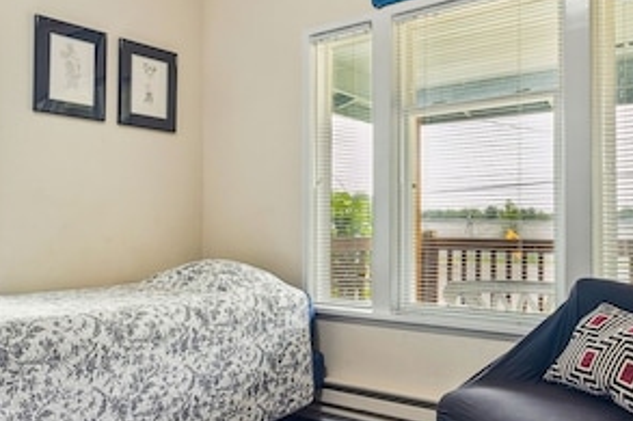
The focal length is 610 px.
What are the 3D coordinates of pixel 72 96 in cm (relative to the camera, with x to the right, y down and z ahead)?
(-126, -59, 320)

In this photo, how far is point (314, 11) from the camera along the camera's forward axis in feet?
11.1

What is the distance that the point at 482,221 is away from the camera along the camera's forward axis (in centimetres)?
282

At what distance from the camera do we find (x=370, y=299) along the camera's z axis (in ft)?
10.4

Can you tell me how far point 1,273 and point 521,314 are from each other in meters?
2.42

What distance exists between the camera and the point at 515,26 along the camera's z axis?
277 cm

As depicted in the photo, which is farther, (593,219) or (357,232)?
(357,232)

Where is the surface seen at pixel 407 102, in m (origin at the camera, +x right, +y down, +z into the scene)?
(0.46, -0.54, 3.10)

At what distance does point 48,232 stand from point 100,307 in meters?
0.97

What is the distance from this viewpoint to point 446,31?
2.99 metres

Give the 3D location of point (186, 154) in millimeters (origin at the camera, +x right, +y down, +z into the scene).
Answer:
(-796, -340, 3785)

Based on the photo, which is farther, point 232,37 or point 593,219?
point 232,37

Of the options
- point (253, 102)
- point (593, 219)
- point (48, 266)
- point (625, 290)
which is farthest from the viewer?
point (253, 102)

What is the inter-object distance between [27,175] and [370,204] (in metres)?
1.72

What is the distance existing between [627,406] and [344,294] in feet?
5.93

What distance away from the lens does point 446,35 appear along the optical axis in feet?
9.80

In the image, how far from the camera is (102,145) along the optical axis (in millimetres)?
3345

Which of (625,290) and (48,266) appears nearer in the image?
(625,290)

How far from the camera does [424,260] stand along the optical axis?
302 cm

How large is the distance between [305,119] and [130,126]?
0.99 metres

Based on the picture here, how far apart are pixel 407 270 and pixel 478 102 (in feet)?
2.91

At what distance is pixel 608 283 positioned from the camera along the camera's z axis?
6.93 feet

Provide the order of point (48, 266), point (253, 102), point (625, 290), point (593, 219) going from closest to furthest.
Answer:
point (625, 290), point (593, 219), point (48, 266), point (253, 102)
